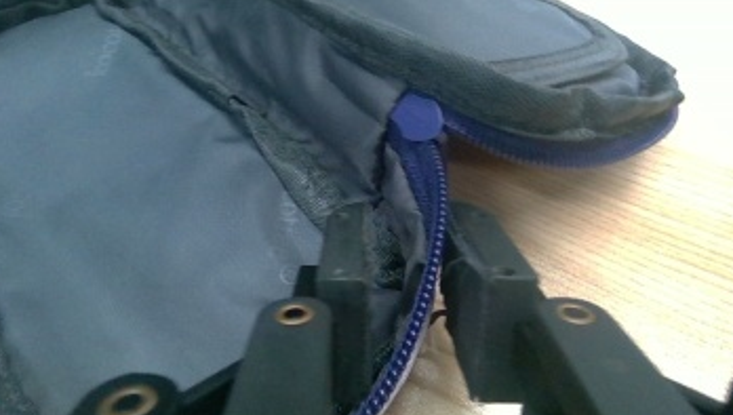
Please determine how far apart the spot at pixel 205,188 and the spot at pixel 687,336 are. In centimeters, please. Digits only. 13.9
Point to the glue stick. not in the image
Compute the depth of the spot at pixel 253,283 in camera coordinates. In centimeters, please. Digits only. 12.1
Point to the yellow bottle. can't see any yellow bottle
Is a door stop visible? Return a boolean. false
